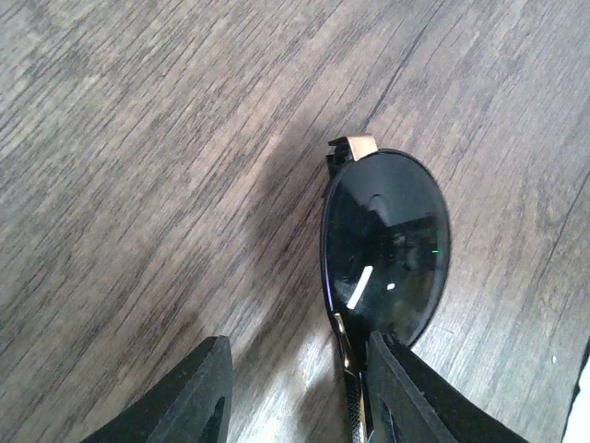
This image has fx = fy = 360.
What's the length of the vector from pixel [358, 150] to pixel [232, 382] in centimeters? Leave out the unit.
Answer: 7.1
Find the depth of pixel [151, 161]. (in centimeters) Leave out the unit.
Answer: 9.7
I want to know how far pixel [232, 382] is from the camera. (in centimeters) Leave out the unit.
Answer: 9.7
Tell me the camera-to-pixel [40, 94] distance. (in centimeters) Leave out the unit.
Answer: 8.7
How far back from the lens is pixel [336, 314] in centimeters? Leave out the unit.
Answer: 9.5
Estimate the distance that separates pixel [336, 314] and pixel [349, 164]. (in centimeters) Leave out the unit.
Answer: 4.0
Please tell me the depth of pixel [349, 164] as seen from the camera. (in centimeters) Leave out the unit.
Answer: 9.7
